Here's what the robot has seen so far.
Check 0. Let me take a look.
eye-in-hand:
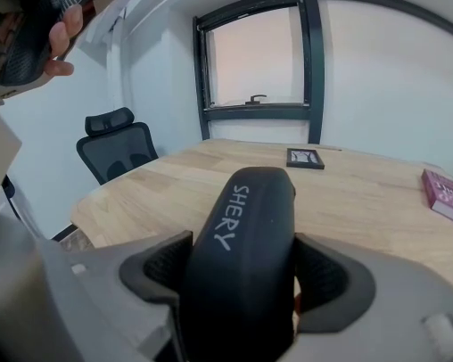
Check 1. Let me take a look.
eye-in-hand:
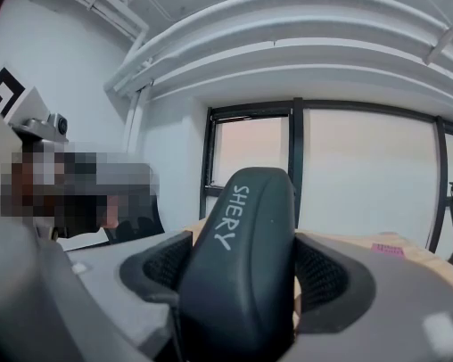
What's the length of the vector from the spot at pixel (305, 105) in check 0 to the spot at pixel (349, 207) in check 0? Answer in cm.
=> Best guess: 77.4 cm.
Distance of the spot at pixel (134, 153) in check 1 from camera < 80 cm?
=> no
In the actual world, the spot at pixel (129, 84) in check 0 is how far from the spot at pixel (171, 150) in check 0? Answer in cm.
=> Somewhere around 97.1 cm.
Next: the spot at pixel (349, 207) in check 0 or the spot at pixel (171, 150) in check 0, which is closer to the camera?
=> The spot at pixel (349, 207) in check 0.
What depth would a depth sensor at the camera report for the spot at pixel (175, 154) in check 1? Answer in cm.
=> It's 126.0 cm away.
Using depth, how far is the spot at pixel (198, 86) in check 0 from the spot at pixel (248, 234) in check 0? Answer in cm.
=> Estimated: 125.0 cm.
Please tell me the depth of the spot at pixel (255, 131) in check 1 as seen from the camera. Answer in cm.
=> Roughly 124.3 cm from the viewpoint.
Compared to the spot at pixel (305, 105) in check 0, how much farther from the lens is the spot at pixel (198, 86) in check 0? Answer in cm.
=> It's 29.3 cm farther away.
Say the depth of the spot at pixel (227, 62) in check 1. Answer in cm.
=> Depth: 91.0 cm.
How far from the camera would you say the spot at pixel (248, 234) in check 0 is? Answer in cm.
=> The spot at pixel (248, 234) in check 0 sits about 8.5 cm away.
